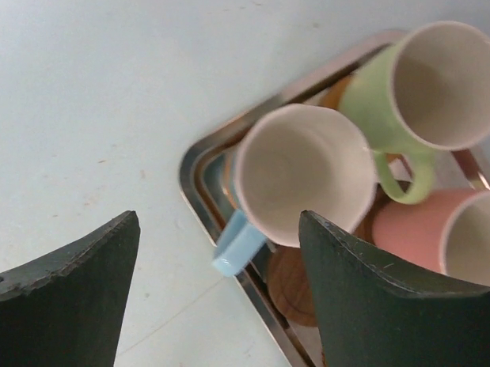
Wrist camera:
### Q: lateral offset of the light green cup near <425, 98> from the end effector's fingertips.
My estimate is 15.9 cm right.

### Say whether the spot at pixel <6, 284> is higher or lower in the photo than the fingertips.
In the photo, the spot at pixel <6, 284> appears lower than the fingertips.

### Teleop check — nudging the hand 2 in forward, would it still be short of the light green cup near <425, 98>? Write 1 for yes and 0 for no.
1

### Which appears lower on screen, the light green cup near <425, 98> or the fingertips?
In the photo, the fingertips appear lower than the light green cup near <425, 98>.

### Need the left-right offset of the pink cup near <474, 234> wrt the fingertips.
Should be 19.6 cm right.

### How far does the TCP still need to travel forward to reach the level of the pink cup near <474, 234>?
The pink cup near <474, 234>: 5.0 cm.

